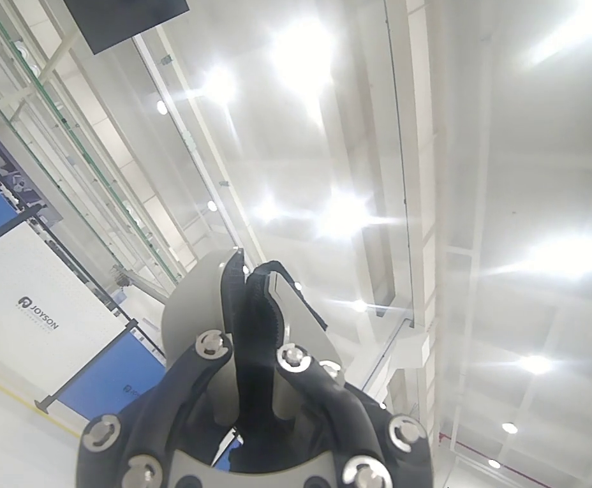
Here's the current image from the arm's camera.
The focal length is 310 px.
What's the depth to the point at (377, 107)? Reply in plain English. In this image, the depth of the point at (377, 107) is roughly 4764 millimeters.
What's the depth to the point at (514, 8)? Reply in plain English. In this image, the depth of the point at (514, 8) is roughly 3893 millimeters.
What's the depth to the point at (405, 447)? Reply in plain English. In this image, the depth of the point at (405, 447) is roughly 68 millimeters.
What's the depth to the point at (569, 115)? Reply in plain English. In this image, the depth of the point at (569, 115) is roughly 4311 millimeters.
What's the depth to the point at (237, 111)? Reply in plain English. In this image, the depth of the point at (237, 111) is roughly 4871 millimeters.
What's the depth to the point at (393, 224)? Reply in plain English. In this image, the depth of the point at (393, 224) is roughly 5935 millimeters.
